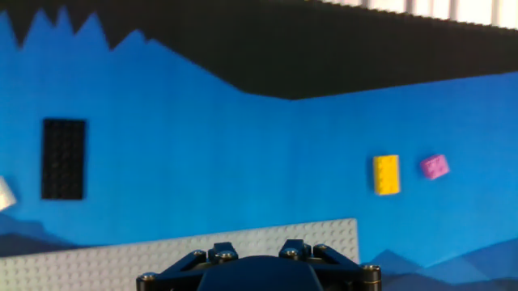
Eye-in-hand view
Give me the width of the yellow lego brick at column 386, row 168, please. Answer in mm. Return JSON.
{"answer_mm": 20}
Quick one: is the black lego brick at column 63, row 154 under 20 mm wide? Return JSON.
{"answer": false}
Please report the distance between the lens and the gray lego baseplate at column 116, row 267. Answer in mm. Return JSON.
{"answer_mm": 299}
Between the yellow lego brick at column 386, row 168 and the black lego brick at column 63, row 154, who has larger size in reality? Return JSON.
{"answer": "black lego brick"}
